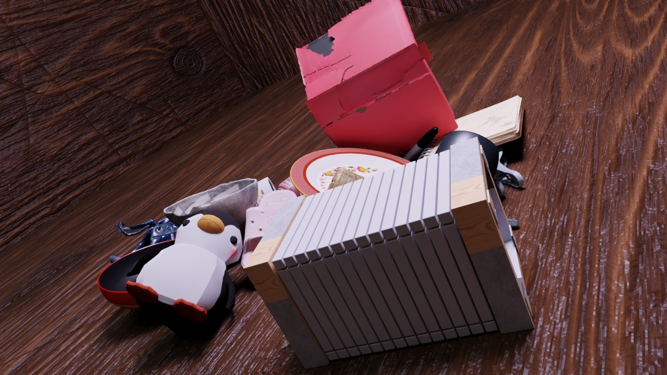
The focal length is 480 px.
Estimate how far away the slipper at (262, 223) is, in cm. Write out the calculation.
Edges: (294, 193), (241, 264)
Actual span across the view ≈ 15.4 cm
Apparent span = sqrt((294 - 241)^2 + (264 - 193)^2) = 89 px
Distance = focal length * actual span / apparent span = 480 * 15.4 / 89 = 83.1 cm
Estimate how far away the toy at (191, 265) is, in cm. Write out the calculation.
Edges: (235, 220), (149, 313)
Actual span across the view ≈ 19.5 cm
Apparent span = sqrt((235 - 149)^2 + (313 - 220)^2) = 127 px
Distance = focal length * actual span / apparent span = 480 * 19.5 / 127 = 73.7 cm
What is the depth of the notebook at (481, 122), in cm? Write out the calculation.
Edges: (419, 156), (523, 115)
Actual span across the view ≈ 19.7 cm
Apparent span = sqrt((523 - 419)^2 + (156 - 115)^2) = 112 px
Distance = focal length * actual span / apparent span = 480 * 19.7 / 112 = 84.4 cm
